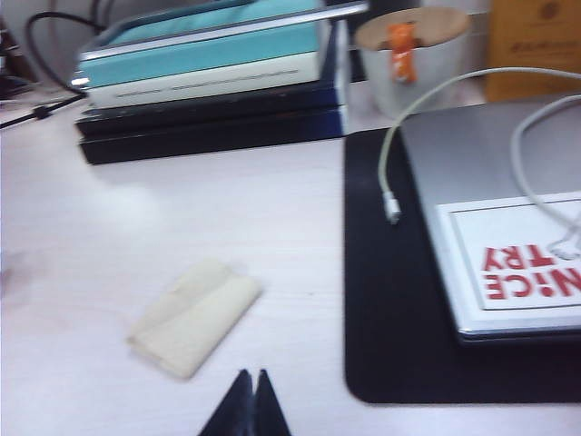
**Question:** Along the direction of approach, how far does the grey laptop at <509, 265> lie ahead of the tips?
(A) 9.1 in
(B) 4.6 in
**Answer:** (B) 4.6 in

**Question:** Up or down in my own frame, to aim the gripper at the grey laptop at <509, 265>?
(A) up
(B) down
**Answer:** (B) down

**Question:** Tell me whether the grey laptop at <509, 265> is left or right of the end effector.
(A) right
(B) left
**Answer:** (A) right

